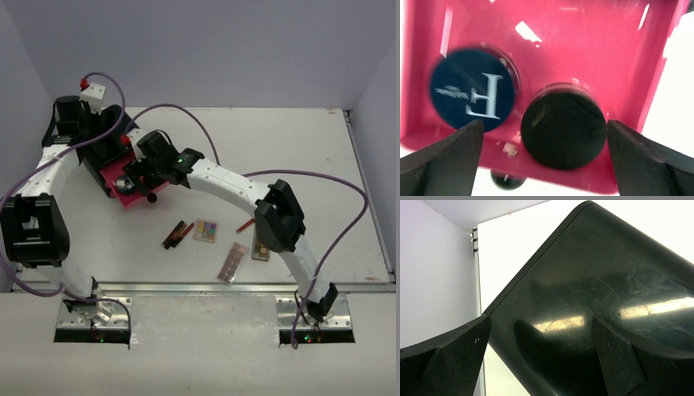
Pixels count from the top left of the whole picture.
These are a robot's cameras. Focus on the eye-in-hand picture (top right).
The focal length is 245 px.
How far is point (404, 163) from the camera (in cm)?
8.2
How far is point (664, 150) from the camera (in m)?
0.093
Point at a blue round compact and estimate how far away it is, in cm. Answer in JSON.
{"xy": [472, 90], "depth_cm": 16.8}
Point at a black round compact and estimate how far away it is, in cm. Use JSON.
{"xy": [562, 128], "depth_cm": 16.9}
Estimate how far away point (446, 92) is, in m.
0.169
